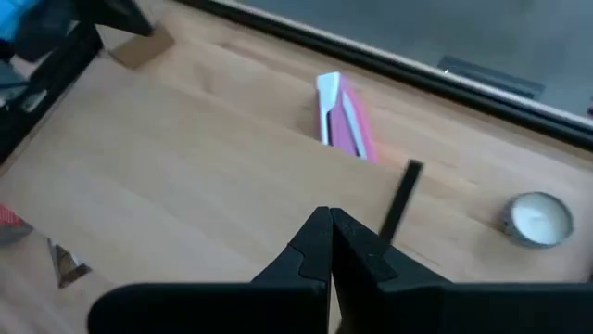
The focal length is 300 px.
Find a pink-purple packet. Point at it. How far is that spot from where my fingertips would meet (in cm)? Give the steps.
Where the fingertips would meet: pixel (330, 220), depth ~ 10.9 cm
Pink-purple packet: pixel (341, 117), depth ~ 41.0 cm
Ahead = object depth - fingertip depth = 41.0 - 10.9 = 30.1 cm
Right of the fingertips ~ 4.4 cm
Down from the fingertips ~ -8.9 cm
Straight-line distance = sqrt(ahead**2 + right**2 + down**2) = sqrt(30.1**2 + 4.4**2 + (-8.9)**2) = 31.7 cm
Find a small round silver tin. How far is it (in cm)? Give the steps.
Position in the image: (536, 219)
Opposite edges: (537, 192), (537, 247)
Apparent span = 247 - 192 = 55 px
Real span ~ 6.0 cm
Distance from the camera = focal length * real span / apparent span = 300 * 6.0 / 55 = 32.7 cm
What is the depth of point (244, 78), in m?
0.504
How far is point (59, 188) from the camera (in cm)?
31.5
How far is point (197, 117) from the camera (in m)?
0.312
